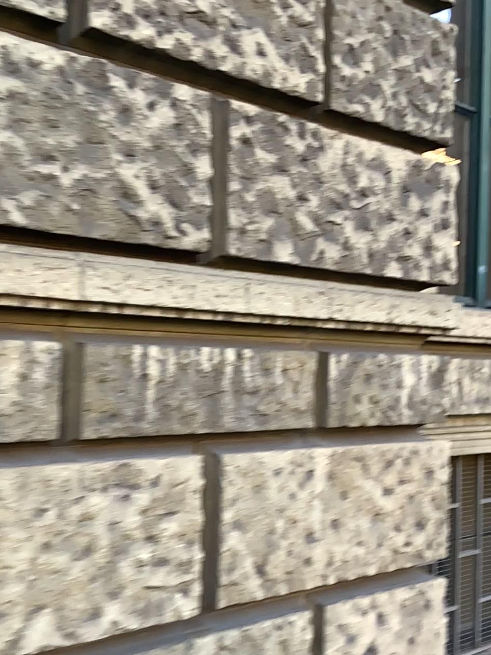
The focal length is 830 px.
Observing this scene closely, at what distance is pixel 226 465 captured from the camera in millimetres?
2383

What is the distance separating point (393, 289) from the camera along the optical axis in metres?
2.88

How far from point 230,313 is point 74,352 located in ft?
1.74

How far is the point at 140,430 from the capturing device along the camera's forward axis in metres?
2.20

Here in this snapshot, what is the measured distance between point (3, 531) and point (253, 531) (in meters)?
0.80

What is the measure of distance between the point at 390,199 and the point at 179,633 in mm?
1580

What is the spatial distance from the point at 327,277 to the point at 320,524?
31.1 inches

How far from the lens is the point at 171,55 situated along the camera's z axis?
2.30 meters

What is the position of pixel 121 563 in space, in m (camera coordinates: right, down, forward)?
(-0.32, 0.61, 2.14)

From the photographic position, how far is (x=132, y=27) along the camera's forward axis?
7.27ft

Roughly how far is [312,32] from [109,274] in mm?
1115

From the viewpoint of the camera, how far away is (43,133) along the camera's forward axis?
2032 mm

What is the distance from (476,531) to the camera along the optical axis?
4.05 m

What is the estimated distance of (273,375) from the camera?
2.54 meters

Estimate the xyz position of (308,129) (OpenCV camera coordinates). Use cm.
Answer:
(20, -62, 265)

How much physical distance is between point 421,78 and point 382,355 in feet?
3.28

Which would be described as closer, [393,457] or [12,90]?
[12,90]

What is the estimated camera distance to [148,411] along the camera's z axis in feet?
7.29

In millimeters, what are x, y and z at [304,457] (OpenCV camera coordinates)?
(186, 409, 2591)
